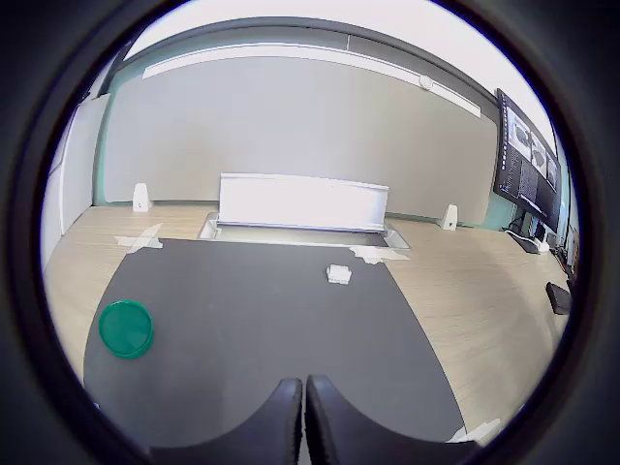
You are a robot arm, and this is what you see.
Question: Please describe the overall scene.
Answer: The view, framed by a dark circular border, shows a light wooden desk with a dark mat taped onto it and a pale partition behind. A round green object and a small white object rest on the mat, with the dark gripper fingers at the bottom of the view. A computer monitor stands on the right side of the desk.

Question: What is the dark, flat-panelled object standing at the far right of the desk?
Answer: It is a computer monitor.

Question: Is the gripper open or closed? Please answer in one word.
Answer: Closed

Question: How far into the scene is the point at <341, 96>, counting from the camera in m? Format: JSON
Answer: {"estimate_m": 0.422}

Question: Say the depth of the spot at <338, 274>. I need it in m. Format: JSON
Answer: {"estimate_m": 0.344}

